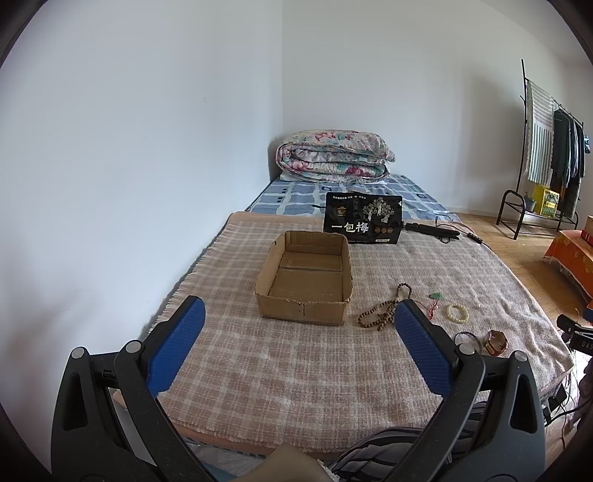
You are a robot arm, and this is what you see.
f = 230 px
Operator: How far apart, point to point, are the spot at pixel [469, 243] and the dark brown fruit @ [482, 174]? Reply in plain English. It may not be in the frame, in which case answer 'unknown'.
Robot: unknown
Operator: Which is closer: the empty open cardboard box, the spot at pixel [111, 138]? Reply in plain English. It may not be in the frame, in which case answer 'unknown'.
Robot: Between the spot at pixel [111, 138] and the empty open cardboard box, the nearer to the camera turns out to be the spot at pixel [111, 138].
